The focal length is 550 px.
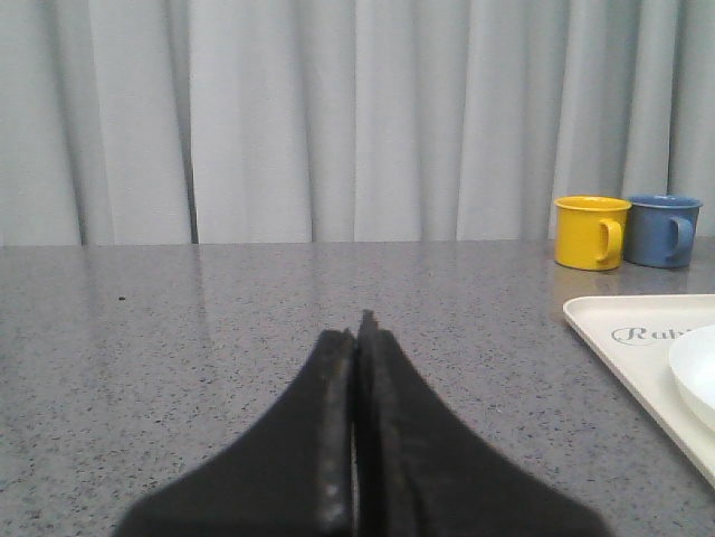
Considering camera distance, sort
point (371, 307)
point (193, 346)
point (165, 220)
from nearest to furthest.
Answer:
point (193, 346) → point (371, 307) → point (165, 220)

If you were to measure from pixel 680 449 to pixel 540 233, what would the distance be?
0.49m

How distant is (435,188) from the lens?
2.420 feet

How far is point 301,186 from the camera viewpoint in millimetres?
721

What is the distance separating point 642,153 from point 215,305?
0.57 meters

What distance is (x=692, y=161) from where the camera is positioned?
72.2 cm

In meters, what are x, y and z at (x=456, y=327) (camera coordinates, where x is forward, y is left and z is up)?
(0.447, -0.080, -0.068)

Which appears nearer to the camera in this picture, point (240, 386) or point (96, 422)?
point (96, 422)

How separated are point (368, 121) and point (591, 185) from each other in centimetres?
30.5

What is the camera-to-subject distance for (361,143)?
710 millimetres

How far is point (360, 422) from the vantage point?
0.10m

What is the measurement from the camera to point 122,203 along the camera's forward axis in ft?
2.38

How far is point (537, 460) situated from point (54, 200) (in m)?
0.68

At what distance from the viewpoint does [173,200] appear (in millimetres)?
727

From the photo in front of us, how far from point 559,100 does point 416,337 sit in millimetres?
438

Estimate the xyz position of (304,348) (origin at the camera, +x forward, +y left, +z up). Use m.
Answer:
(0.416, 0.041, -0.079)

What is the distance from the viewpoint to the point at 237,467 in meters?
0.07

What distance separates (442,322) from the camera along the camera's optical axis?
45.6 centimetres

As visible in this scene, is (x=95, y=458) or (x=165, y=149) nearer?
(x=95, y=458)

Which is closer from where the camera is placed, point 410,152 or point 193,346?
point 193,346

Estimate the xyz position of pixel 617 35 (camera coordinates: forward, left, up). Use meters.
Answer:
(0.687, -0.322, 0.259)

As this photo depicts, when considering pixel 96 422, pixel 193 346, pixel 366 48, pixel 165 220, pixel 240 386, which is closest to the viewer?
pixel 96 422
